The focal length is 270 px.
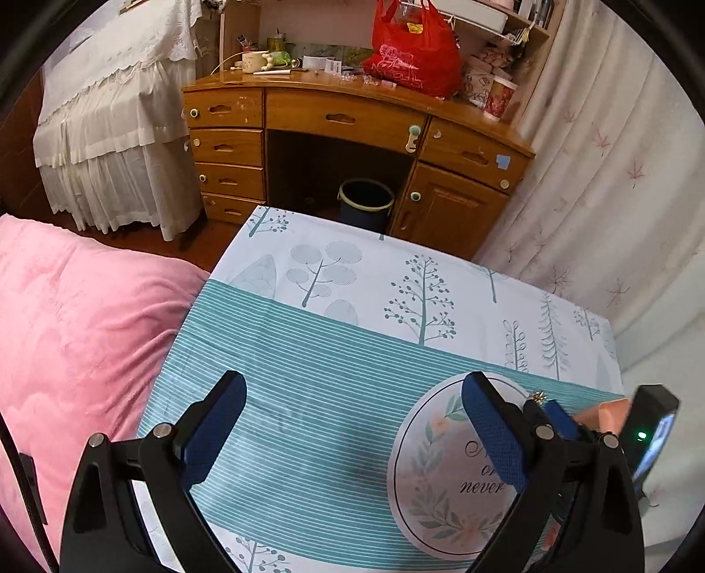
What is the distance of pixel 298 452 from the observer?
0.663 ft

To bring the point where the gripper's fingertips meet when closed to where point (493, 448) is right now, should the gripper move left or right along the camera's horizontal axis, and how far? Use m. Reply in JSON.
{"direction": "right", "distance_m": 0.052}

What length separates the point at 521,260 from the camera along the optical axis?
27.12 inches

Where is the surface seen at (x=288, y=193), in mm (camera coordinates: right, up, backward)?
(-283, 474, -1139)

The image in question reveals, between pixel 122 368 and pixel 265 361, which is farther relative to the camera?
pixel 122 368

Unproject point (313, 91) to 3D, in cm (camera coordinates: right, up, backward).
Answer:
(-10.9, 60.2, -61.2)

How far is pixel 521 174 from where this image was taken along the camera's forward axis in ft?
2.195

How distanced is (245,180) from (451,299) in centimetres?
91.8

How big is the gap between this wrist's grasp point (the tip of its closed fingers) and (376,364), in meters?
0.133

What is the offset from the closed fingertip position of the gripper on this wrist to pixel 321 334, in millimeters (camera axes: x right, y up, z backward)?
(-29, -1, -136)

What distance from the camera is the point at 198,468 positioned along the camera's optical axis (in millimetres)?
64

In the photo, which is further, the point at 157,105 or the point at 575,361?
the point at 157,105

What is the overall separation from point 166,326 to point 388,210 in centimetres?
91.1

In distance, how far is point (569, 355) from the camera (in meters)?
0.297

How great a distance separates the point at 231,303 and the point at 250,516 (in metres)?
0.213

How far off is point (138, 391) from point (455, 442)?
0.466 metres

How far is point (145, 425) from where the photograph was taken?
18.3cm

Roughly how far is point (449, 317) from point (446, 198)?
26.19 inches

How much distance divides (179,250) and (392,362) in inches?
47.49

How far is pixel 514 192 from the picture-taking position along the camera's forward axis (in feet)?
2.438

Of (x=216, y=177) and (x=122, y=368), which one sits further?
(x=216, y=177)

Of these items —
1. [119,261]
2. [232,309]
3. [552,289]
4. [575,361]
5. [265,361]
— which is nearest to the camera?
[265,361]

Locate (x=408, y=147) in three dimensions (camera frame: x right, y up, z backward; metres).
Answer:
(0.172, 0.453, -0.713)

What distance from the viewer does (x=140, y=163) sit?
738 millimetres

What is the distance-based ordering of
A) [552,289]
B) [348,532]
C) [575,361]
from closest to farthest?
1. [348,532]
2. [575,361]
3. [552,289]

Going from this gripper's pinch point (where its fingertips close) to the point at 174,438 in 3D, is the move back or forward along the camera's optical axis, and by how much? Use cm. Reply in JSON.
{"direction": "back", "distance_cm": 6.7}

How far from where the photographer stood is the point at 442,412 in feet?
0.784
